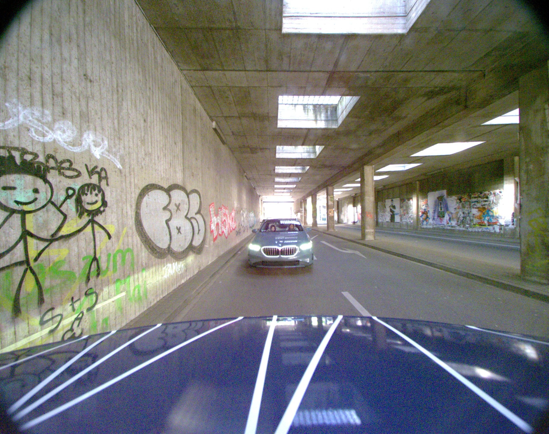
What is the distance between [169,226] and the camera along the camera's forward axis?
394 centimetres

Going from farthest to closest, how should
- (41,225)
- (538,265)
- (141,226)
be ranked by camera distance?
(538,265)
(141,226)
(41,225)

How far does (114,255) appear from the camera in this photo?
2576mm

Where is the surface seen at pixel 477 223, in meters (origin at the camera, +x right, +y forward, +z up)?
(13.29, 12.67, -0.29)

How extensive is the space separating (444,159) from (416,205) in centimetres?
711

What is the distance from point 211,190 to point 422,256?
771 centimetres

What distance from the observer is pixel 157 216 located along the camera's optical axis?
3.55 m

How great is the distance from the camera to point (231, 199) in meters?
9.87

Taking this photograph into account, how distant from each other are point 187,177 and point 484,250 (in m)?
12.1

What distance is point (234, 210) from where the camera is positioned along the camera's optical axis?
10.7 metres

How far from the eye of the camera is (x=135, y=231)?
9.84 feet

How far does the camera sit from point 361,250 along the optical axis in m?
8.89

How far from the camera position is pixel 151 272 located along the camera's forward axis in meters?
3.31

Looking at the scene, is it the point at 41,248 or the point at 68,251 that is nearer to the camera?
the point at 41,248

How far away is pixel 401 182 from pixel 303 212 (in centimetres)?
1758

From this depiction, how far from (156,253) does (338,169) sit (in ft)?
40.8

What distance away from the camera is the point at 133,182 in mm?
2979

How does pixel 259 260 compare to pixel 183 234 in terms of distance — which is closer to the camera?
pixel 183 234

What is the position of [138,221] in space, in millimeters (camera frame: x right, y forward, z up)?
(-2164, 3043, -32)

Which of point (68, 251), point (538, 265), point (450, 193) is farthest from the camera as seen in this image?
point (450, 193)

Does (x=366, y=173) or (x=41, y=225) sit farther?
(x=366, y=173)

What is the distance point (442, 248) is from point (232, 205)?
408 inches

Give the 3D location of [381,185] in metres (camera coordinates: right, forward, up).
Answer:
(12.09, 21.89, 3.84)
